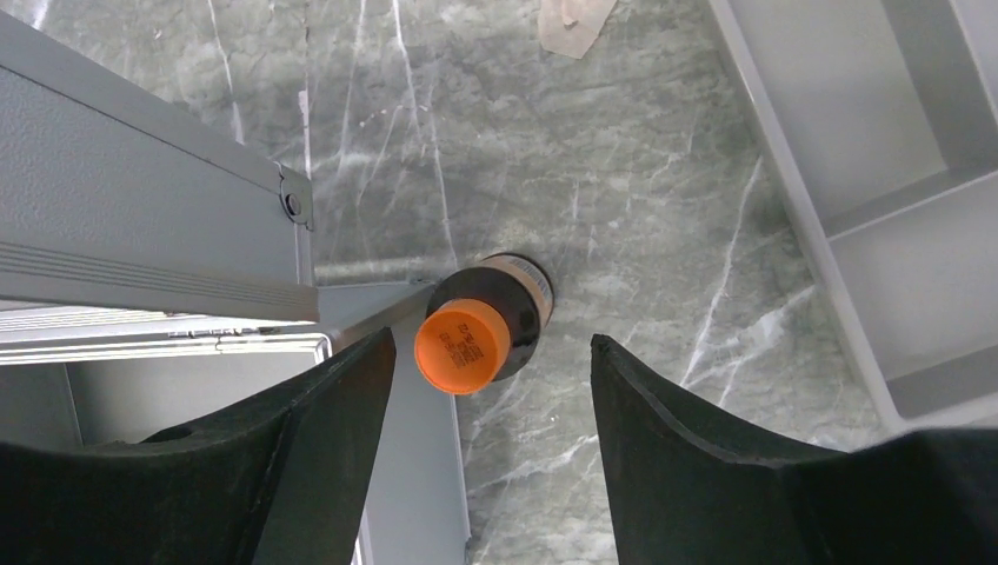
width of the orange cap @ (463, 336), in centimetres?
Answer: Close to 3.1cm.
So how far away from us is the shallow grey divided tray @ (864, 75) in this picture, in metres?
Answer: Maybe 0.215m.
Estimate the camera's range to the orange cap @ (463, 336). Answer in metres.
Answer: I'd say 0.161m.
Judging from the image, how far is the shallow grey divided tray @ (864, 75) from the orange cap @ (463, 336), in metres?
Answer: roughly 0.203m
